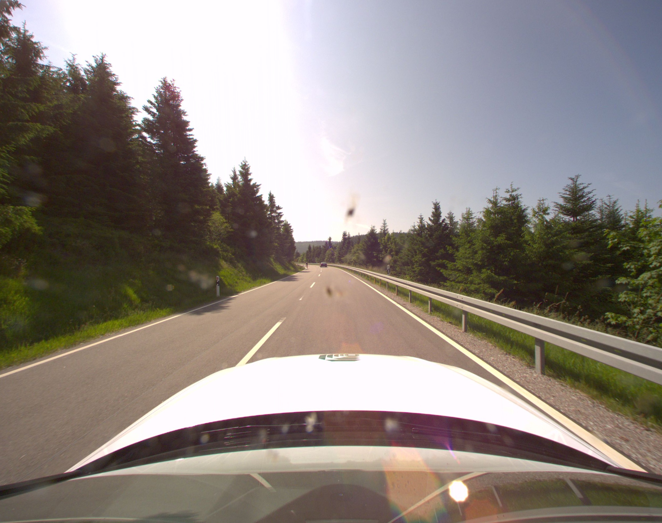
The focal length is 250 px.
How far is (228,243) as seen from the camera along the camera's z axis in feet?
93.2

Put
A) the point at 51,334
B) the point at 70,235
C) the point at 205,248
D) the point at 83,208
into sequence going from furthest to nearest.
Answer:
1. the point at 205,248
2. the point at 83,208
3. the point at 70,235
4. the point at 51,334

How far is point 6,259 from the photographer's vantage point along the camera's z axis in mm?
7272

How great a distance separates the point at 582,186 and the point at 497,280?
9.38 m

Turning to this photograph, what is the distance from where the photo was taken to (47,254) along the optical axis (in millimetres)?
8371

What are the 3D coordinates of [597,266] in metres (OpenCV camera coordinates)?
(15.22, 0.39, 14.41)

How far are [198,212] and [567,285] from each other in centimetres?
2474

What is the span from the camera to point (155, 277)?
11810 millimetres

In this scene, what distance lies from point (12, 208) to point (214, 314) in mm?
5697

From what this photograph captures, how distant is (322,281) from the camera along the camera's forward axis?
19.5 metres

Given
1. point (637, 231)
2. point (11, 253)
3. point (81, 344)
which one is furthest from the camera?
point (11, 253)

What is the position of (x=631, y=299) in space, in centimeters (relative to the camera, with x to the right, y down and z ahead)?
(864, 115, 724)

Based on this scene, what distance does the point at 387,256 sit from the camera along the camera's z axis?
157 feet

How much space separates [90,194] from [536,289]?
26.4 metres

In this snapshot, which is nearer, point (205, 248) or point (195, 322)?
point (195, 322)

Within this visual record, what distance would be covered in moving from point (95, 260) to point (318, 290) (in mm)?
9572

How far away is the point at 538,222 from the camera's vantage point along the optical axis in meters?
15.0

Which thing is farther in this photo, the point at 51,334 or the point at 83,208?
the point at 83,208

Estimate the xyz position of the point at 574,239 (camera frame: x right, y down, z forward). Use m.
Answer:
(15.77, -1.35, 16.35)

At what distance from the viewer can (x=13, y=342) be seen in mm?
5266

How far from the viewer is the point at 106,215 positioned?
13.6 metres

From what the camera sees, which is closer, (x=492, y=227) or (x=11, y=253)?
(x=11, y=253)

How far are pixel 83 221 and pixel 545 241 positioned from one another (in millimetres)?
23867
